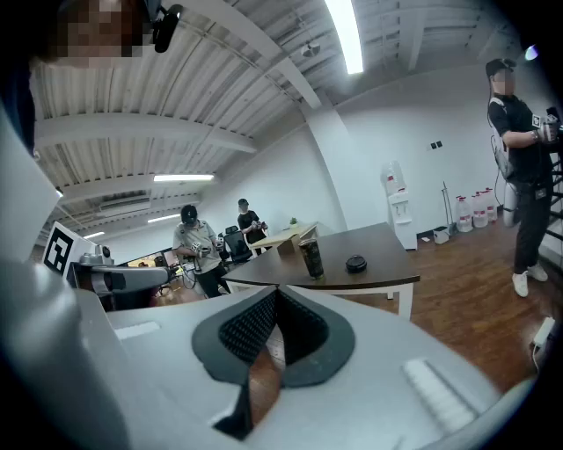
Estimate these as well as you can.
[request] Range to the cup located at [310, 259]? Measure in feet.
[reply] 1.7
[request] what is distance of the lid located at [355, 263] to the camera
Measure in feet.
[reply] 1.6
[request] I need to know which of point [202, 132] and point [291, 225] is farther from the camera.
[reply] point [291, 225]
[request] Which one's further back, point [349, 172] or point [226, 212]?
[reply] point [226, 212]
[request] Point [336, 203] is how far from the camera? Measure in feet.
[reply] 6.9
